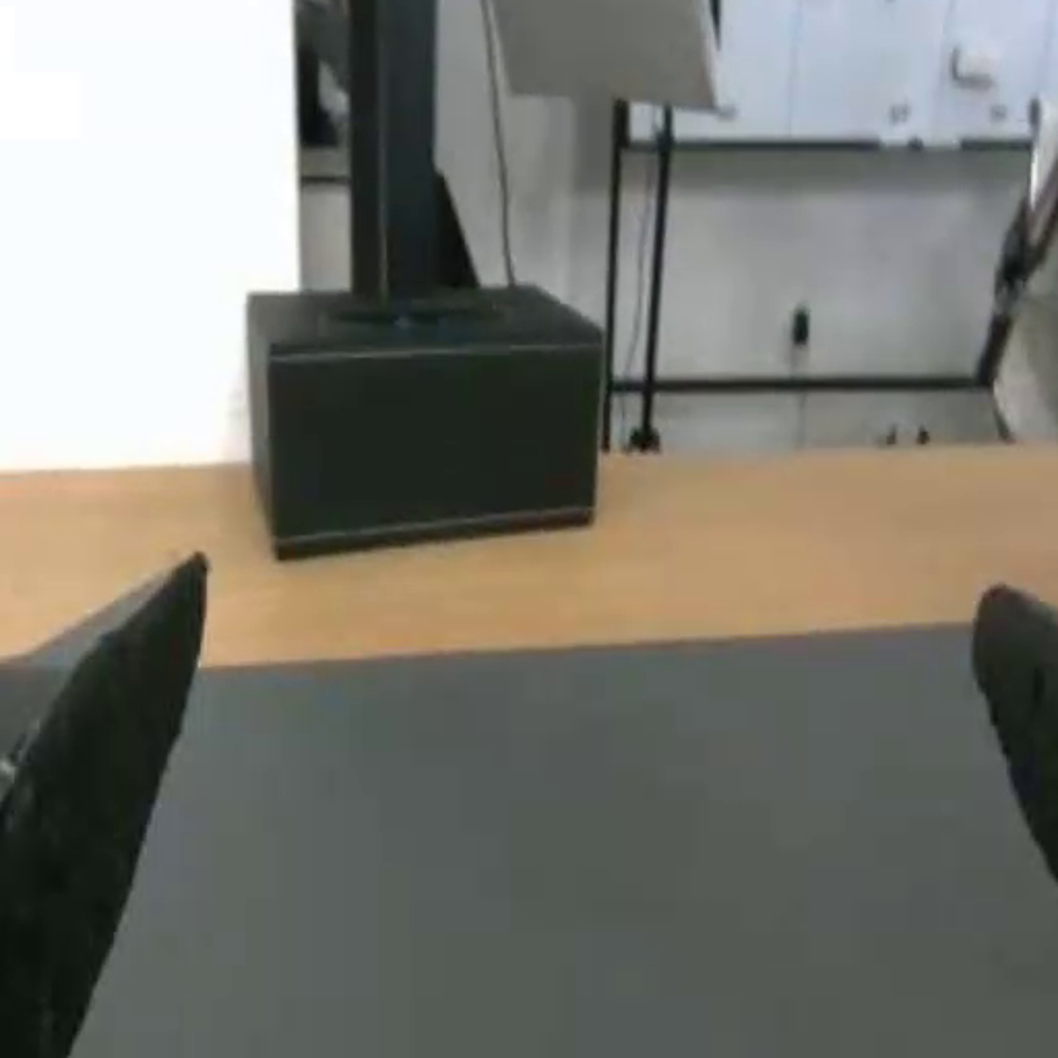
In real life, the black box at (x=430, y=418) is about 21 centimeters long.
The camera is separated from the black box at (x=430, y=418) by 59 centimeters.
